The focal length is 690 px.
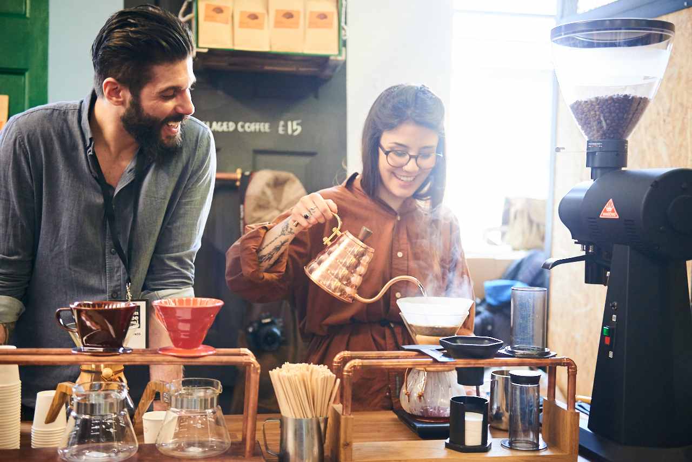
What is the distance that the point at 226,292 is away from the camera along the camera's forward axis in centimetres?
366

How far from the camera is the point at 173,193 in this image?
2.28m

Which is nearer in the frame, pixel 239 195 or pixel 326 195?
pixel 326 195

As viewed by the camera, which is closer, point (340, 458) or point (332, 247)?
point (340, 458)

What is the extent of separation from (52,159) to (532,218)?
4266mm

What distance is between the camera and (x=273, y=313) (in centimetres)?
362

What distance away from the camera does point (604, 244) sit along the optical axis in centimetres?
173

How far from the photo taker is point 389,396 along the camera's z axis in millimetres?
2049

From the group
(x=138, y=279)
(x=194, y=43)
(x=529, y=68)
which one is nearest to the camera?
(x=138, y=279)

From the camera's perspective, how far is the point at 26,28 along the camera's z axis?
3.37 meters

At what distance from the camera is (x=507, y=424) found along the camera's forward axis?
1.77 metres

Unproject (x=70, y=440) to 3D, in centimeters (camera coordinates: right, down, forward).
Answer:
(-53, 40, 132)

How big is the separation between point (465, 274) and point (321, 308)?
541 mm

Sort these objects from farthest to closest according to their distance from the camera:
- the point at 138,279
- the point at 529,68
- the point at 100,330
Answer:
the point at 529,68 > the point at 138,279 > the point at 100,330

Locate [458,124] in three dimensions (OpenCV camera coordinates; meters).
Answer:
(1.00, -0.95, 6.11)

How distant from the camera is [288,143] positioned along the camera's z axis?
371cm

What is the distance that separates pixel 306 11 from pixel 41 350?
239 centimetres

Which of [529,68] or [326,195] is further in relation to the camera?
[529,68]

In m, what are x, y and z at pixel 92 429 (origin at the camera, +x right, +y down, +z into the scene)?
(-0.49, 0.38, 1.32)

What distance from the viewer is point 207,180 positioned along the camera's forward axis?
2.37 metres

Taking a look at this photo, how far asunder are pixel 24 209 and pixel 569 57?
1.68 metres

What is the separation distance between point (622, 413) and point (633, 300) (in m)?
0.27

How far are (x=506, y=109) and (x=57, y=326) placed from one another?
15.9ft
